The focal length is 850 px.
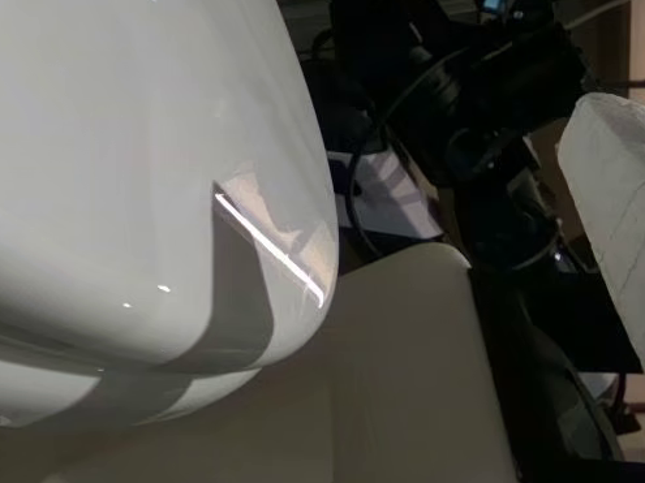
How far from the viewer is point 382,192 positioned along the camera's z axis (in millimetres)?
573

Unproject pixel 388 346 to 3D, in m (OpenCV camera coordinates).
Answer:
(0.021, 0.035, 0.299)

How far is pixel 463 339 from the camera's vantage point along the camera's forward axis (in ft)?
0.942

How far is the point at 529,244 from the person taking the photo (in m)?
0.600

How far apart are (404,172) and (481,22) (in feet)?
0.349

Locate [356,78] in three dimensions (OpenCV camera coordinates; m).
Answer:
(0.019, -0.104, 0.545)

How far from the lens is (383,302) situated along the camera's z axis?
1.033 ft

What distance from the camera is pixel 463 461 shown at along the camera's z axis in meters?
0.254

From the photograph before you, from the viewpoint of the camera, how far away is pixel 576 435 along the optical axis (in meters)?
0.261

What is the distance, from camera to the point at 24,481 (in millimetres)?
361

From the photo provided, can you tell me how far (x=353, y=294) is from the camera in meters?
0.326

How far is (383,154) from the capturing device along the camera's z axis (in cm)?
56.6

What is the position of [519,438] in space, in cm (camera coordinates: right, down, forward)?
(5.3, 5.4, 25.5)
